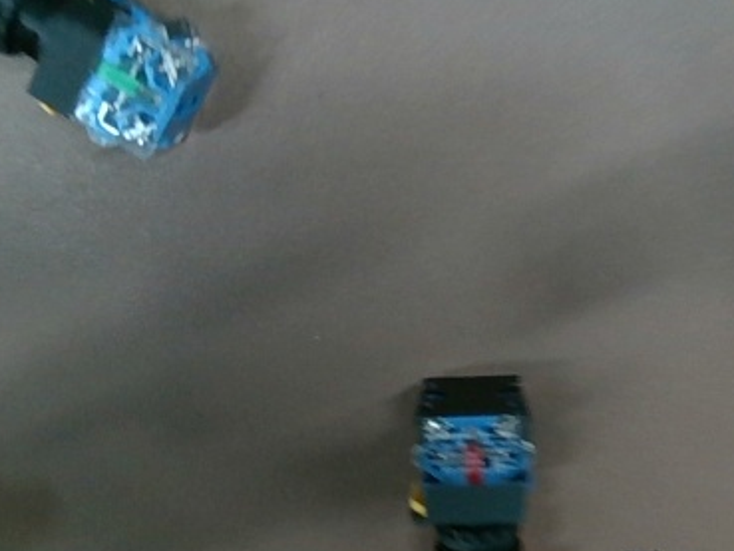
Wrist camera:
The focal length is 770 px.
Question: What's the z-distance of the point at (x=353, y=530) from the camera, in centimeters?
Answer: ~28.4 cm

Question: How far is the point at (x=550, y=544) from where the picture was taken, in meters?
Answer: ~0.273 m

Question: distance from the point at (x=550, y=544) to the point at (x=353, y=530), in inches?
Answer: ~2.9 in

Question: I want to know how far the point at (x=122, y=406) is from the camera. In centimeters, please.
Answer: ~28.1 cm

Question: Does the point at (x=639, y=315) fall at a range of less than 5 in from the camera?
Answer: no

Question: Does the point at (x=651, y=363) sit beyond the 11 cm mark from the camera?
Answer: yes

